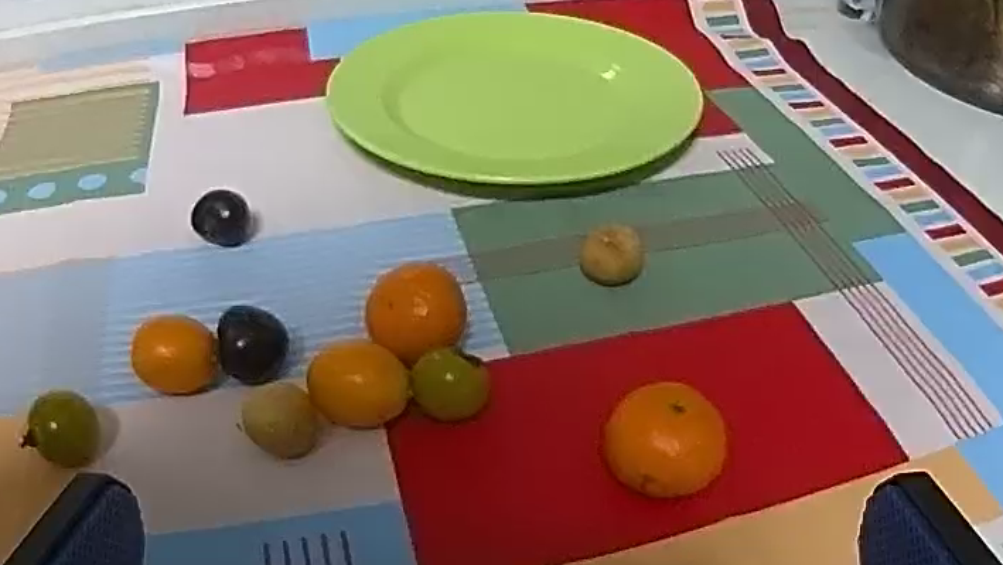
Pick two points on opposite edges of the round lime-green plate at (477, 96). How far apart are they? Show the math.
Real span ~ 21.7 cm
Edges: (327, 99), (700, 99)
Span in the image = 700 - 327 = 373 px
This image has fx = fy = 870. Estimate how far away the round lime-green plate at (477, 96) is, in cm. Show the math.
Depth = focal length * real span / span in the image = 870 * 21.7 / 373 = 50.6 cm
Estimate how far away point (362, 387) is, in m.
0.30
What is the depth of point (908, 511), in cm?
9.4
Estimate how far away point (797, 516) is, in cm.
28.0
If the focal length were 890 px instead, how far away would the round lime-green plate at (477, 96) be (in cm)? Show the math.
Depth = focal length * real span / span in the image = 890 * 21.7 / 373 = 51.8 cm
